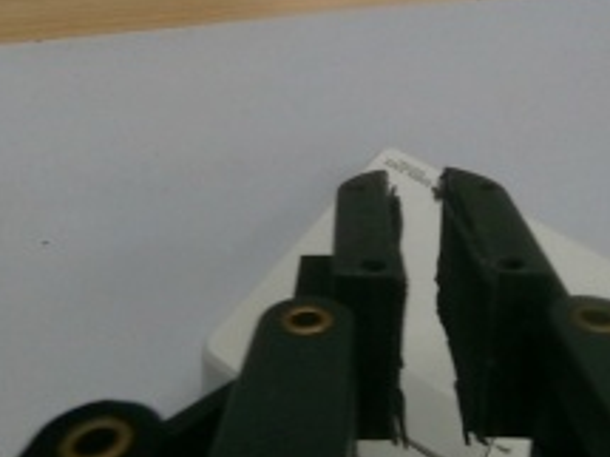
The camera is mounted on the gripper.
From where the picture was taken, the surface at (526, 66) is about 261 millimetres away.
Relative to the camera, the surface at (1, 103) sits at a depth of 219 millimetres.
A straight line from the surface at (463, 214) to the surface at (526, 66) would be 195 millimetres long.
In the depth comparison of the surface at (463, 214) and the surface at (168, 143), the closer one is the surface at (463, 214).
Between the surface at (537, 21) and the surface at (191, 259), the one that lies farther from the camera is the surface at (537, 21).
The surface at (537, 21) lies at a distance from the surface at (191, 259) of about 209 millimetres.
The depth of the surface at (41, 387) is 156 millimetres.
